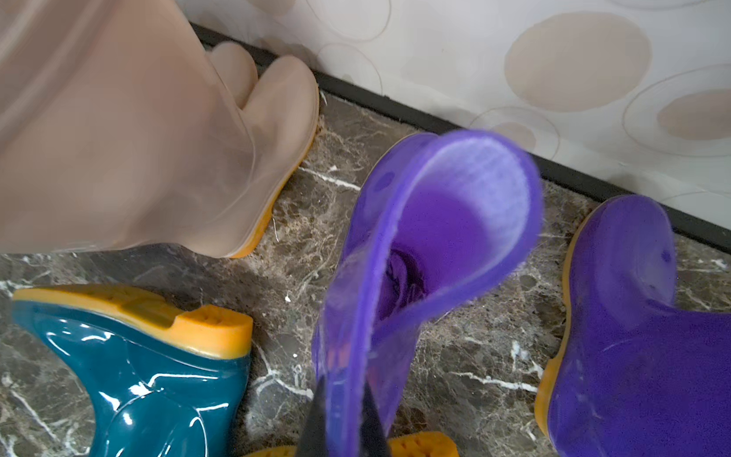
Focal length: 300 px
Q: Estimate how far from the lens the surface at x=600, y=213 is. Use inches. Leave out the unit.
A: 12.5
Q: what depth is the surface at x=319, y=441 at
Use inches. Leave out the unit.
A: 2.6
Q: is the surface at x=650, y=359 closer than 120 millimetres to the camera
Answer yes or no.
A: No.
